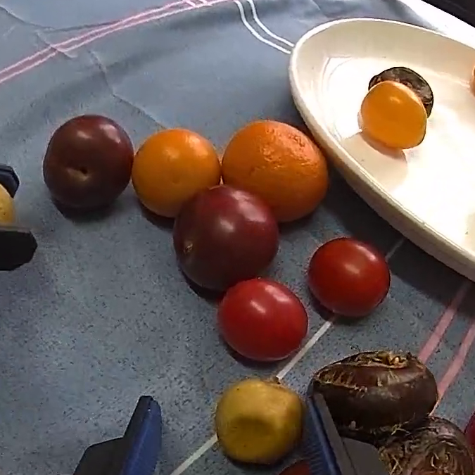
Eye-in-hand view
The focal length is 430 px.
[request] If the red tomato at x=350, y=274 and the red fruit at x=225, y=233 were both pushed leftward across the camera's view, which of the red tomato at x=350, y=274 or the red fruit at x=225, y=233 would be in the lead?
[reply] the red fruit
[request] Viewing this image upside down (turned, not mirrored), which side of the red tomato at x=350, y=274 is the red fruit at x=225, y=233 on, left or right?
[reply] right
